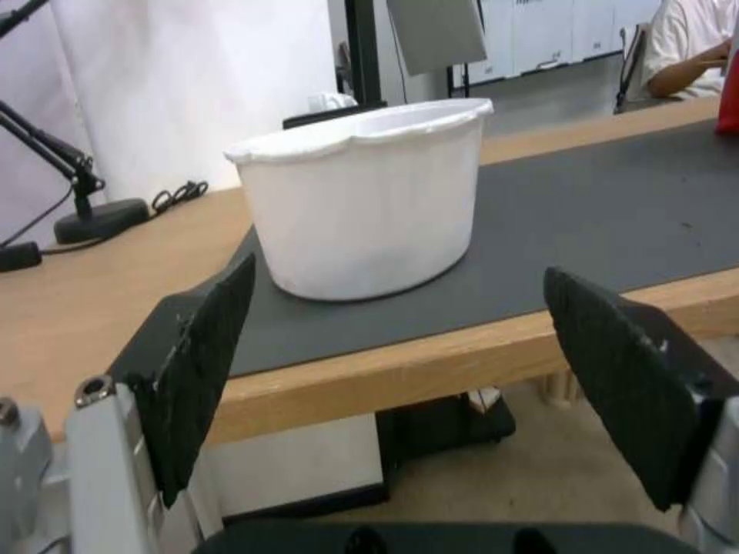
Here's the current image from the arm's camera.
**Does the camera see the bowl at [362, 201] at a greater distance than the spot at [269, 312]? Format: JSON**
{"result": false}

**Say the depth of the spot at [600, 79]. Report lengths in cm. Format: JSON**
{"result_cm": 302.0}

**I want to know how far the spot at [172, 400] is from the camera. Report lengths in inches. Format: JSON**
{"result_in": 3.2}

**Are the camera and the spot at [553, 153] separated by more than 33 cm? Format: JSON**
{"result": true}

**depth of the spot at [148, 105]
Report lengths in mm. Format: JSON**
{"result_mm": 802}

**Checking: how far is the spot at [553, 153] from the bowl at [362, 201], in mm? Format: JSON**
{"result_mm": 497}

